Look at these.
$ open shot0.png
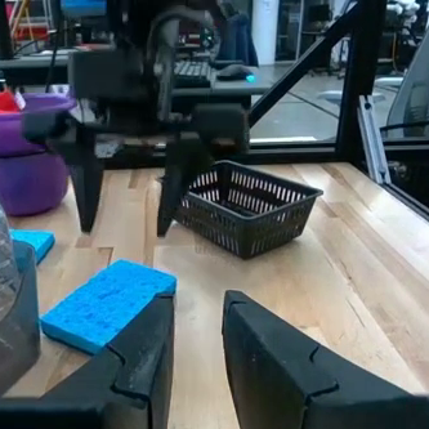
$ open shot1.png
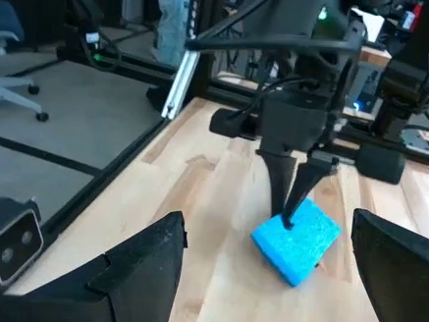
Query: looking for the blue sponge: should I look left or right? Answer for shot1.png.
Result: right
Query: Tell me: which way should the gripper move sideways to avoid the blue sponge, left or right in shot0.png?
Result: right
